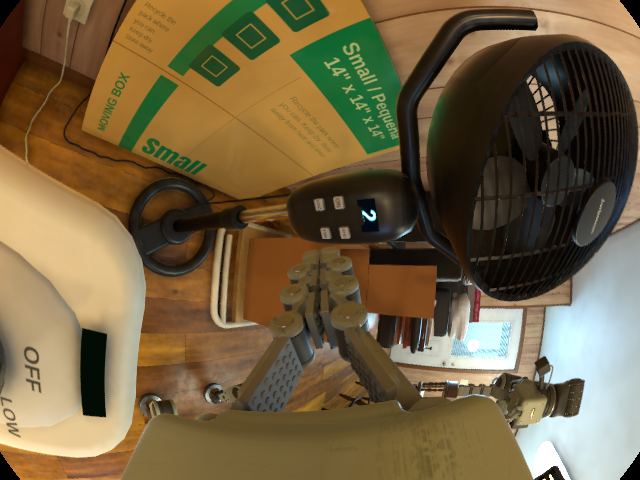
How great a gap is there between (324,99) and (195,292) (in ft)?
2.414

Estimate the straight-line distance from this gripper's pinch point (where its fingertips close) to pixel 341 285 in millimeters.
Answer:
42

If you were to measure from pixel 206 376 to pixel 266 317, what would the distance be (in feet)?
1.184

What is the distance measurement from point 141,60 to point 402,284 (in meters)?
1.042

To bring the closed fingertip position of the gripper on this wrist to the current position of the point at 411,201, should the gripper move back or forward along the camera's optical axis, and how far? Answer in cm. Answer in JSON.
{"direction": "forward", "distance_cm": 10.7}

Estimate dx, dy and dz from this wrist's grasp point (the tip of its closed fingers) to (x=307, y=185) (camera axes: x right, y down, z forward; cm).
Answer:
(-1.9, -9.6, 16.1)

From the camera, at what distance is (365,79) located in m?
0.397

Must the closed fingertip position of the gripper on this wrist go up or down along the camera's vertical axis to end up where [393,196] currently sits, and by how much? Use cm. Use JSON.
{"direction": "up", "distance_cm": 7.1}

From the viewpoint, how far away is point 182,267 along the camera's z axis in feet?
2.169

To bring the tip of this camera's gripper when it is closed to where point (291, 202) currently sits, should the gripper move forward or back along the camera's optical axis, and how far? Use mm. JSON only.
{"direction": "forward", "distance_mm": 169}

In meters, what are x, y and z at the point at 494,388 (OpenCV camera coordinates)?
(0.343, 0.292, 0.295)

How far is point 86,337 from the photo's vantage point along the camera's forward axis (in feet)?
0.200

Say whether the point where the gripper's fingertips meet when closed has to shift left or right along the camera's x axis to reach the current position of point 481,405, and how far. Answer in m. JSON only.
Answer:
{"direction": "right", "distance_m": 0.028}

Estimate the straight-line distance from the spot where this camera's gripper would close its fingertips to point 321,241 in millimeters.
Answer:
169

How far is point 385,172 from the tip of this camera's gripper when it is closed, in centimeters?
17.8

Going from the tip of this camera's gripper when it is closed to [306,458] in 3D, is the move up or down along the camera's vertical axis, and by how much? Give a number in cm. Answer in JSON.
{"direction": "down", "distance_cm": 1.6}

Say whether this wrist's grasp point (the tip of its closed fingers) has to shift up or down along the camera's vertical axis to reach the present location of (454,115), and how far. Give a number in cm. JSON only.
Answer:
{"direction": "up", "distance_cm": 13.4}

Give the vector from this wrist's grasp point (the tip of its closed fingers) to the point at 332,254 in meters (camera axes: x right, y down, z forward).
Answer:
(0.006, -0.013, -0.002)

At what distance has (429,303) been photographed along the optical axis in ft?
2.567

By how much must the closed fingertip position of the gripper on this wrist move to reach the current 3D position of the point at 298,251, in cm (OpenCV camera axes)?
(-7.6, 1.8, 64.4)
